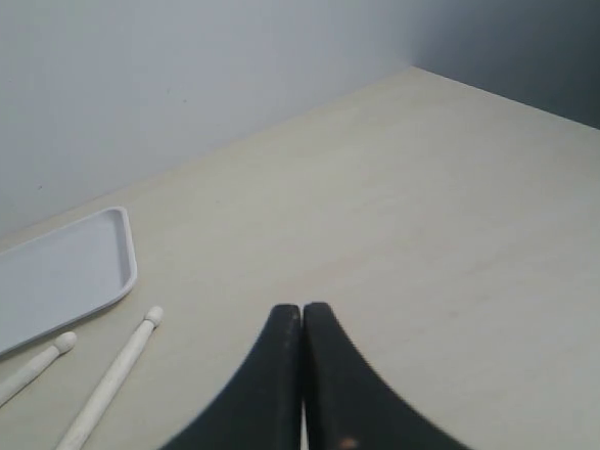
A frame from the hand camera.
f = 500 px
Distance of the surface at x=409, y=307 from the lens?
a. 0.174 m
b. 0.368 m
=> b
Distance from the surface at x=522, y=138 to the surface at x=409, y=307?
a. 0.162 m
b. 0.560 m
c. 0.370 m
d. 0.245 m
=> d
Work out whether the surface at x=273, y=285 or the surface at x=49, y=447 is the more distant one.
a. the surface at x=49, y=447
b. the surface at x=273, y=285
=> b
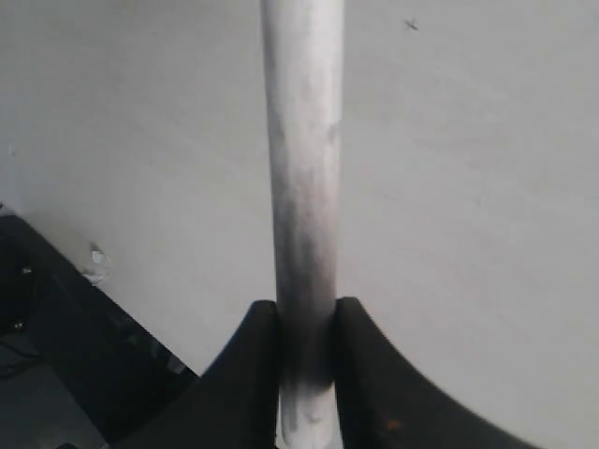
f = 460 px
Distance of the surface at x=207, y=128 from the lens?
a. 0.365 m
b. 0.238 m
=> a
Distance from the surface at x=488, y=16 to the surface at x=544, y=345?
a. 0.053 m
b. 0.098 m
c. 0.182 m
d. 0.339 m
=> c
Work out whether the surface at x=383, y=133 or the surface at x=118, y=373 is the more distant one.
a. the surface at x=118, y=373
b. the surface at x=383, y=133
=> a
